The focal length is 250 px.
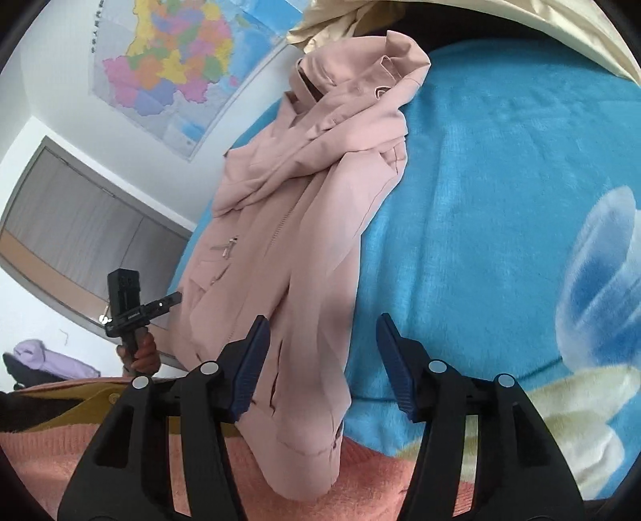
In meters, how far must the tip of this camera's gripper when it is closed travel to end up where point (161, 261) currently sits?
1.729

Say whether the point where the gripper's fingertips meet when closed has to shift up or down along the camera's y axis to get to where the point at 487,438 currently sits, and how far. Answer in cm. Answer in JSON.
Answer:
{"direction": "down", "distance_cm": 2.3}

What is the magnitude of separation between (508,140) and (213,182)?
1.159 metres

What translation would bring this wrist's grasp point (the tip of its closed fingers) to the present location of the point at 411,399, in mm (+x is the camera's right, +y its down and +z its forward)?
(32, 11, -59)

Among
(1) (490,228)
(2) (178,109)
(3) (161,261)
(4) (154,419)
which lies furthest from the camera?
(3) (161,261)

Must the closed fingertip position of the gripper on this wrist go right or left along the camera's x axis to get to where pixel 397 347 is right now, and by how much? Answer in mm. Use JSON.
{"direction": "right", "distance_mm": 33}

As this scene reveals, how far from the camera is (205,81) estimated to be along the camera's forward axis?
0.523 meters

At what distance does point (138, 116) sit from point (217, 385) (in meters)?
1.107

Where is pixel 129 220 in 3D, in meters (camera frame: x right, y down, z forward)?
(-1.251, -0.266, 1.302)

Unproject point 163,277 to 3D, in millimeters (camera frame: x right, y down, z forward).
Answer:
(-1062, 120, 1491)

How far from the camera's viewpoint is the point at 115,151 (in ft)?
3.121

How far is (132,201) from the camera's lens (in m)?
1.303

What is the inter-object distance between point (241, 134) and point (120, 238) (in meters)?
1.206

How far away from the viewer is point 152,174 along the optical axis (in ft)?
3.660

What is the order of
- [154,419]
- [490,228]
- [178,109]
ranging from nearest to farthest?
[154,419] → [490,228] → [178,109]

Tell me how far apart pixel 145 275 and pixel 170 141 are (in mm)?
987

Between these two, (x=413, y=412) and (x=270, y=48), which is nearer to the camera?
(x=413, y=412)

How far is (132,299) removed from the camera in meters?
0.352

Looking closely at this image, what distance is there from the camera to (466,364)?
0.327 ft

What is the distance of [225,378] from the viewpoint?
0.079m

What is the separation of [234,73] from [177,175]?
0.768 metres

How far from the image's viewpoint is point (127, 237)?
130.0cm

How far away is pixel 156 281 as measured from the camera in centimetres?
145.5

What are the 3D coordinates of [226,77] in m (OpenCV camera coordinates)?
(-0.243, -0.497, 0.510)

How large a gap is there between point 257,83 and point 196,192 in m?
0.859

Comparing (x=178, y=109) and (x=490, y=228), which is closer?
(x=490, y=228)

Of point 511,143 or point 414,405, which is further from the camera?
point 511,143
